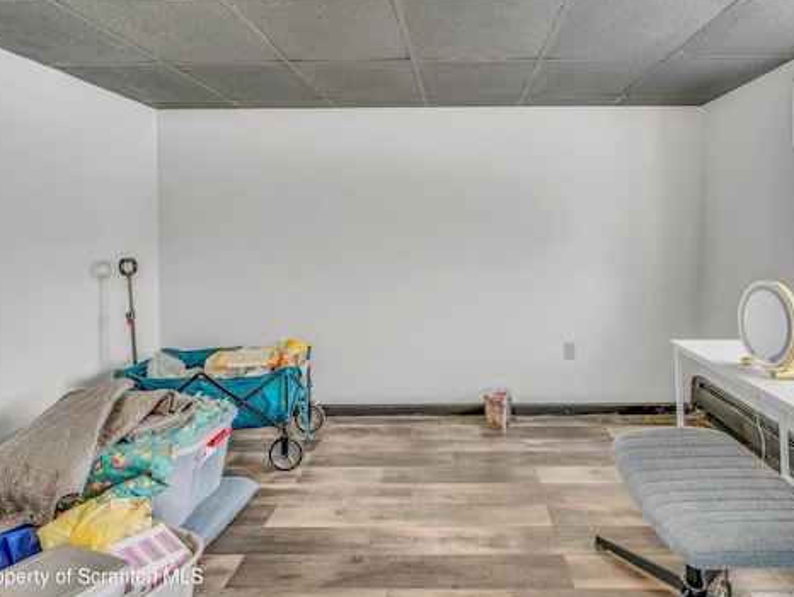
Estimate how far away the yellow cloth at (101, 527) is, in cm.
150.1
